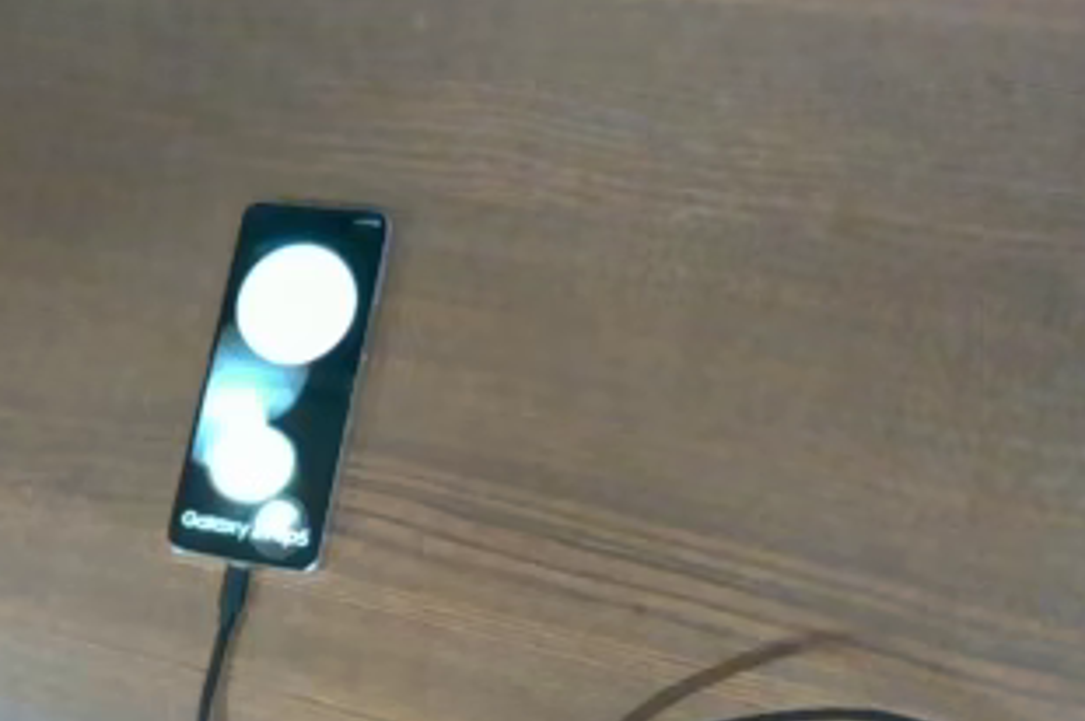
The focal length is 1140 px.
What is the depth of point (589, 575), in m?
0.46
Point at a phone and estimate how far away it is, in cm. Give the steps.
Location: (257, 488)
Edges: (241, 560), (318, 208)
Apparent size = √((318 − 241)² + (560 − 208)²) = 360 px
Physical size ≈ 16.5 cm
Depth = focal length × physical size / apparent size = 1140 × 16.5 / 360 = 52.2 cm
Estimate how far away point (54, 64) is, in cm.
58.7
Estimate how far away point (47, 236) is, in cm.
56.1
